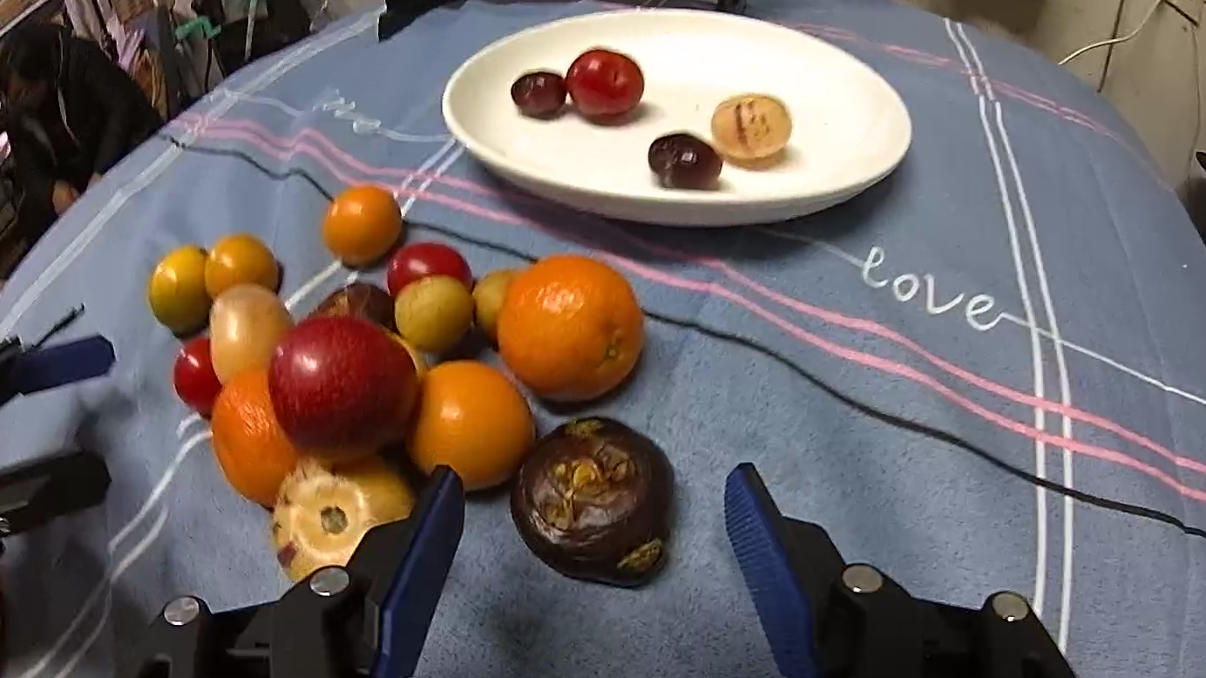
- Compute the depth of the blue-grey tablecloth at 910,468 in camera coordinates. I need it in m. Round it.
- approximately 0.14 metres
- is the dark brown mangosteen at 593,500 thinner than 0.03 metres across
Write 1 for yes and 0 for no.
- 0
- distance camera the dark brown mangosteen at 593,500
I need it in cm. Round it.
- approximately 13 centimetres
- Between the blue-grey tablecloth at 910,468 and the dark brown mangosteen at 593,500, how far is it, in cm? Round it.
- approximately 10 centimetres
